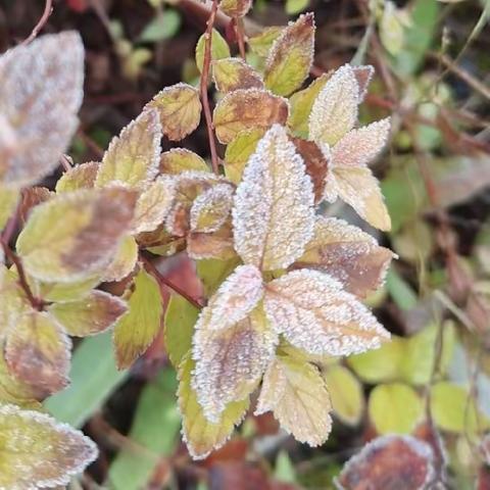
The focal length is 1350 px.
**Question:** Can you estimate how wide the brown leaf at 248,112 actually is? Report lengths in cm. Just the number.
**Answer:** 0.9

**Question:** What's the biggest dimension of the green leaf at 138,321? Report lengths in cm. Just the number.
**Answer:** 2.2

**Question:** The brown leaf at 248,112 — real length? Report lengths in cm. Just the number.
**Answer:** 1.7

**Question:** How far is it from the brown leaf at 248,112 over to the thin twig at 168,283? Report lengths in cm. Just the number.
**Answer:** 4.3

